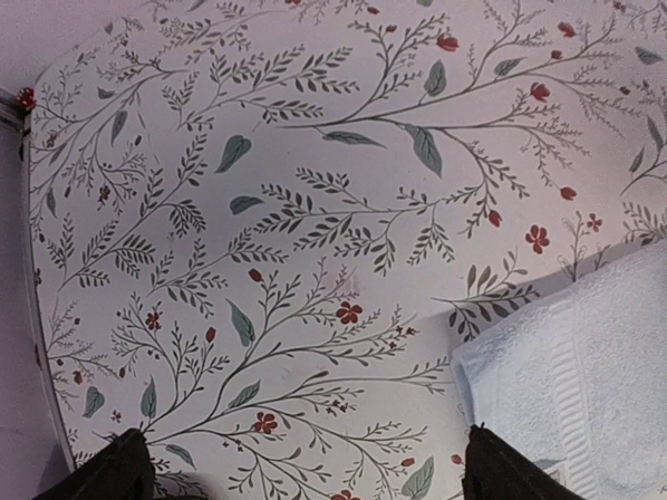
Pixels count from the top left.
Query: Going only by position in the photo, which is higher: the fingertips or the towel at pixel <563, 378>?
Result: The towel at pixel <563, 378>.
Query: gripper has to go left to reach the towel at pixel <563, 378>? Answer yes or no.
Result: No.
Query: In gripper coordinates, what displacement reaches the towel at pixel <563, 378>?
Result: Right by 6.3 in, then down by 2.4 in, then forward by 3.2 in.
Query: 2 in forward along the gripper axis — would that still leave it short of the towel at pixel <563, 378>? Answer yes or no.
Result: Yes.
